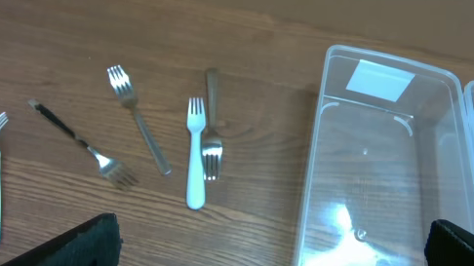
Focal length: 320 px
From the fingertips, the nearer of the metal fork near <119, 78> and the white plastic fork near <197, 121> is the white plastic fork.
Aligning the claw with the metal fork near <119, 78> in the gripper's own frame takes 22.6 cm left and 7.7 cm down.
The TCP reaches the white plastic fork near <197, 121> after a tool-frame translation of 10.9 cm left, 12.6 cm down and 32.6 cm forward.
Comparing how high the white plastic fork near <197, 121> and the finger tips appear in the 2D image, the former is higher.
